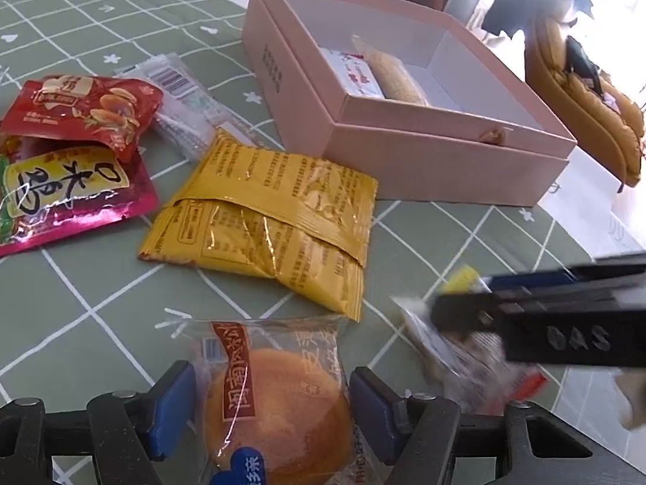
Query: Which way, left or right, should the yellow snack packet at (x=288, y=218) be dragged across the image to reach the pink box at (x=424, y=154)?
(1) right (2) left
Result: (1)
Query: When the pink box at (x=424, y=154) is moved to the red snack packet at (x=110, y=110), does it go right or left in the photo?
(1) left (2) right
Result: (1)
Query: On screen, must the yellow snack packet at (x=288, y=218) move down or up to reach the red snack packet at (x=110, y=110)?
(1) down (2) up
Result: (2)
